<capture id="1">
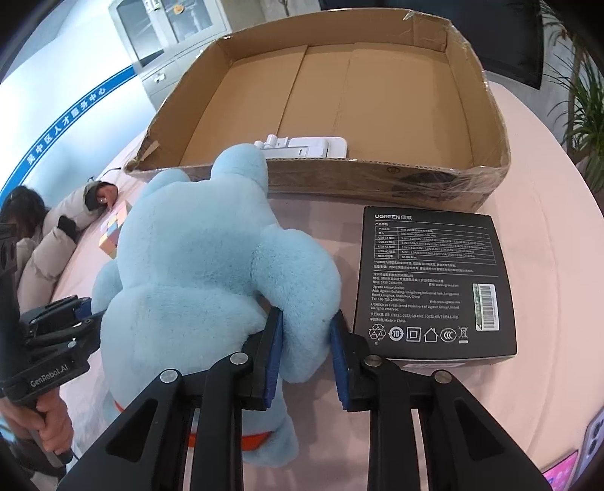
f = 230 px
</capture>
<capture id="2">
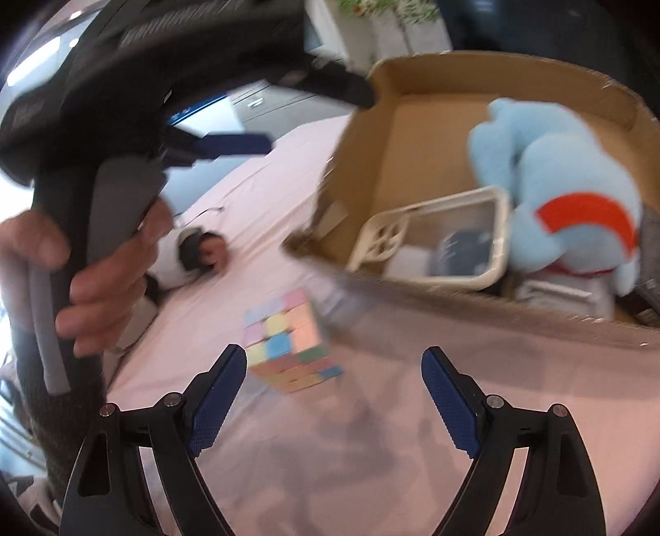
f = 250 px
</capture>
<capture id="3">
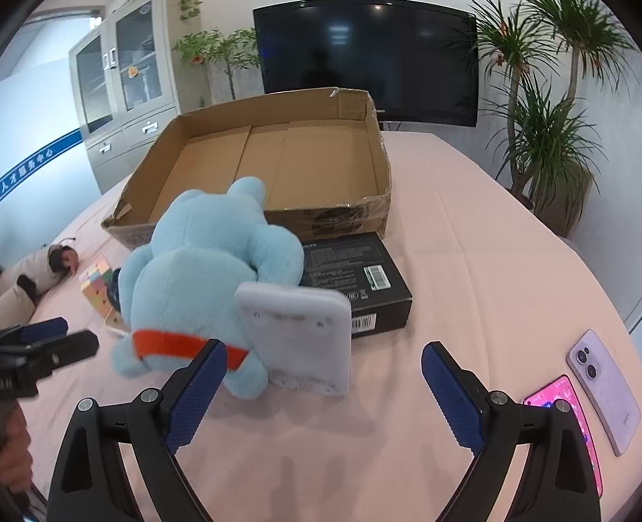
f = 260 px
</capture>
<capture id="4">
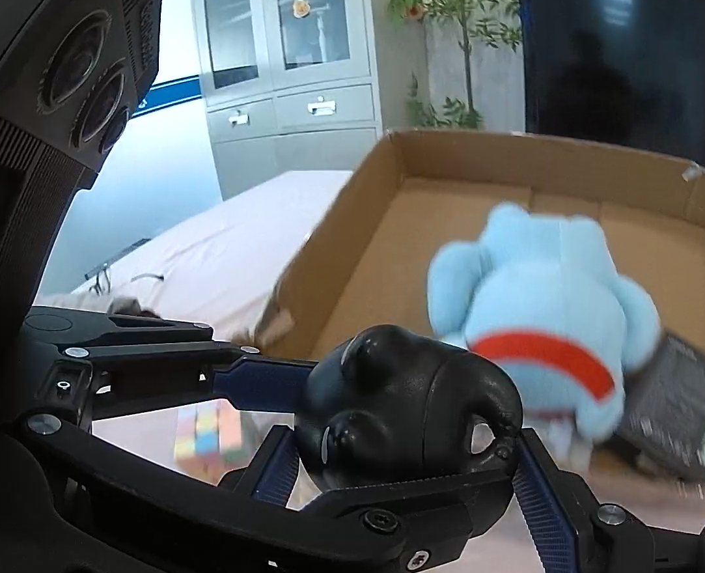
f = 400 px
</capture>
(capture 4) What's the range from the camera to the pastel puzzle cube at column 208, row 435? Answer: 28.2 cm
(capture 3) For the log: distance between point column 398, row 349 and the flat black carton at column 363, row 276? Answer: 7.5 cm
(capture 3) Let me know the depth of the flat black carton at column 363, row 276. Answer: 23.1 cm
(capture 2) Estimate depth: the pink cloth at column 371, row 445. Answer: 13.8 cm
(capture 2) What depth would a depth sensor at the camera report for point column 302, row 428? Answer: 16.1 cm
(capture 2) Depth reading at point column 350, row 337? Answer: 20.0 cm
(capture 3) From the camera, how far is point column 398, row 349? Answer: 22.0 cm
